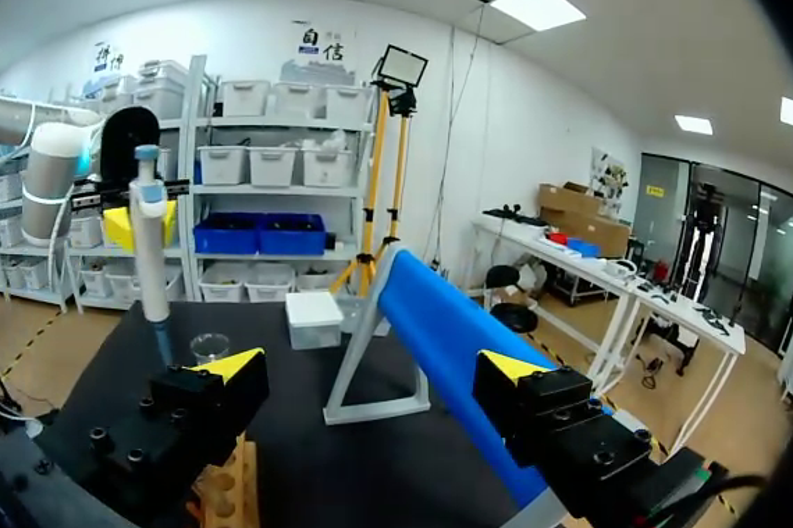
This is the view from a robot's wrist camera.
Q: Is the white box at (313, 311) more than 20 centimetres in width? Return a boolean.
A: False
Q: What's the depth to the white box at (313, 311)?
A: ~56.8 centimetres.
